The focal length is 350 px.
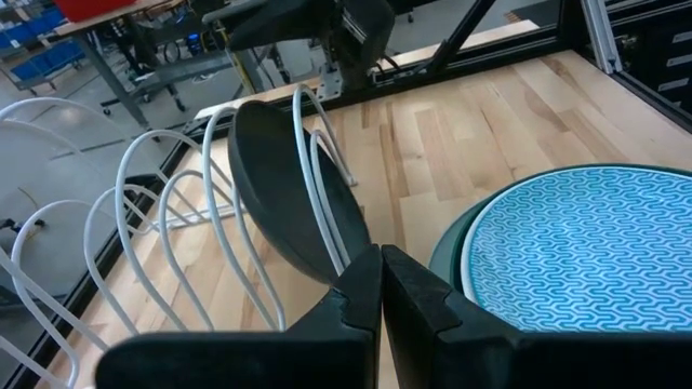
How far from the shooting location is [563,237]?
293 mm

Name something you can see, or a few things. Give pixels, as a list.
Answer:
- wire hoop (314, 185)

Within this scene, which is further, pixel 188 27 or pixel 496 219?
pixel 188 27

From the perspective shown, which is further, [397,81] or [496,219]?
[397,81]

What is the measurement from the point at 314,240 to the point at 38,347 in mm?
360

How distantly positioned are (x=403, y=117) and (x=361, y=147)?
93 millimetres

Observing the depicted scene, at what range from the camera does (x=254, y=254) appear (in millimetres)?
273

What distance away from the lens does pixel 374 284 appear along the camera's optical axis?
76mm

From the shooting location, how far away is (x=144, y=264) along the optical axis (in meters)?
0.465

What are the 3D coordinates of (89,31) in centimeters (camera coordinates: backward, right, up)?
(-244.4, -183.4, 117.5)

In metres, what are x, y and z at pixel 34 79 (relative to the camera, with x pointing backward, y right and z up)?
(-3.913, -3.555, 1.342)

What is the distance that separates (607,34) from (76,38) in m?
3.212

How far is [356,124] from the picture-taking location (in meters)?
0.592

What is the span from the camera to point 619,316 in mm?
239

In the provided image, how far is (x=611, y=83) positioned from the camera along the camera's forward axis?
1.583 feet

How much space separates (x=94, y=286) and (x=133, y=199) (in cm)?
16.8

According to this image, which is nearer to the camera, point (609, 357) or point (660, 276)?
point (609, 357)

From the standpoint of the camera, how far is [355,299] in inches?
2.71
